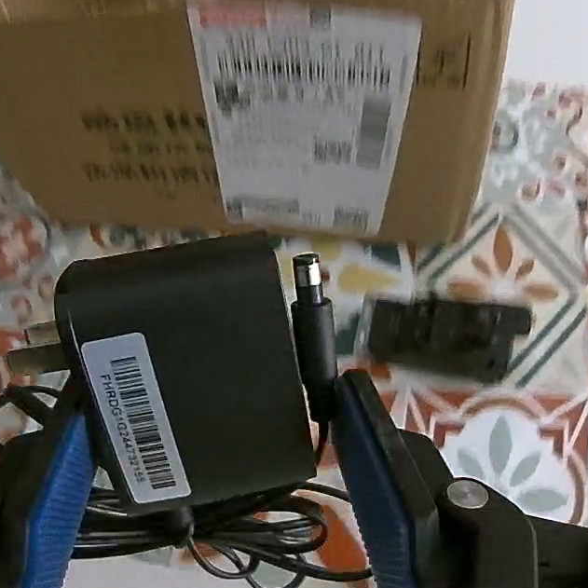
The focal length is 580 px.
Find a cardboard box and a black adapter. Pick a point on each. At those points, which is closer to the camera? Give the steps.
Cardboard box: pixel (221, 34), depth: about 18.4 cm
Black adapter: pixel (180, 346), depth: about 10.3 cm
Compare the depths: 10.3 < 18.4
Closer: black adapter
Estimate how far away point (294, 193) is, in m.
0.256
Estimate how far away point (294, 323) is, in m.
0.110
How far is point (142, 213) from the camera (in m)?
0.303
